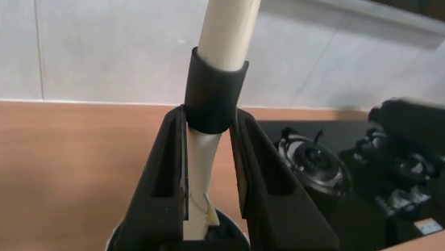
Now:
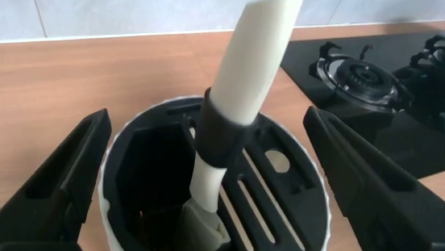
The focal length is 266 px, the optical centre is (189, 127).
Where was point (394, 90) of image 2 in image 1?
[340, 174]
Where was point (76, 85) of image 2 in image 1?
[67, 148]
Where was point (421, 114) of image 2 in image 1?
[360, 196]
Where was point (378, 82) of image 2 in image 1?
[327, 166]
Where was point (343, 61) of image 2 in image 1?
[300, 143]
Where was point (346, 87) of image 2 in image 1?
[301, 168]
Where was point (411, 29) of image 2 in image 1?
[356, 117]
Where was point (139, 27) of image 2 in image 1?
[128, 96]
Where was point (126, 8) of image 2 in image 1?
[119, 80]
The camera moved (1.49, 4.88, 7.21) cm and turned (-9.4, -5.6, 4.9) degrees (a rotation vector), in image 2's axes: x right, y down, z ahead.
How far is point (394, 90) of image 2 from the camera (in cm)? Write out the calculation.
Match in image 1: (340, 174)
Lens distortion: small
Corrected for the turn = (340, 174) rotated by (9.4, 5.6, -4.9) degrees = (376, 117)
Disparity in y = 117 - 90 = 27 px
Pixels from centre = 117 - 127 = -10 px
Depth = (focal length × move down - pixels from centre × move ahead) / disparity = (266 × 4.88 - (-10) × 7.21) / 27 = (1298.08 - (-72.1)) / 27 = 1370.18 / 27 = 50.7 cm
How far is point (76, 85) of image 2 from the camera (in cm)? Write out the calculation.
Match in image 1: (67, 148)
Lens distortion: small
Corrected for the turn = (67, 148) rotated by (9.4, 5.6, -4.9) degrees = (98, 113)
Disparity in y = 113 - 85 = 28 px
Pixels from centre = 113 - 127 = -14 px
Depth = (focal length × move down - pixels from centre × move ahead) / disparity = (266 × 4.88 - (-14) × 7.21) / 28 = (1298.08 - (-100.94)) / 28 = 1399.02 / 28 = 50.0 cm
